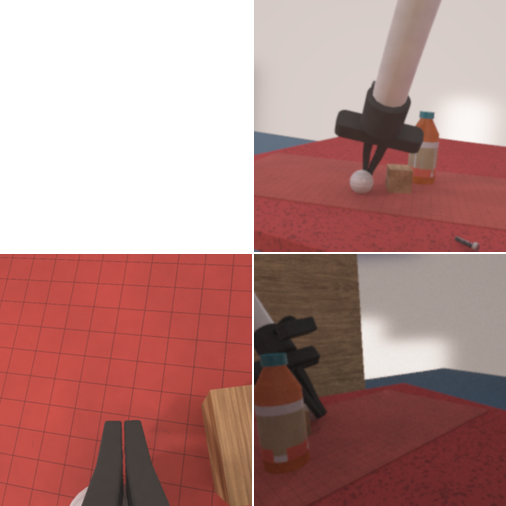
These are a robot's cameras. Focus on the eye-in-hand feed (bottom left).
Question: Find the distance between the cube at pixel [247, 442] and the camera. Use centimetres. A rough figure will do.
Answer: 11 centimetres

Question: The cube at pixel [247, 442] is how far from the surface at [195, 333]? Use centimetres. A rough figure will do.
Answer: 7 centimetres

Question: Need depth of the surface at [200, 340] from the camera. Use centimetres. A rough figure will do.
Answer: 17 centimetres

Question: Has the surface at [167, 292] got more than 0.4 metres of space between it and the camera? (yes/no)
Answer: no

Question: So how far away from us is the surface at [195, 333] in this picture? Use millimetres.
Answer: 167 millimetres

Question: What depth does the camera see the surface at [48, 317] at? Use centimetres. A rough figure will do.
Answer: 18 centimetres

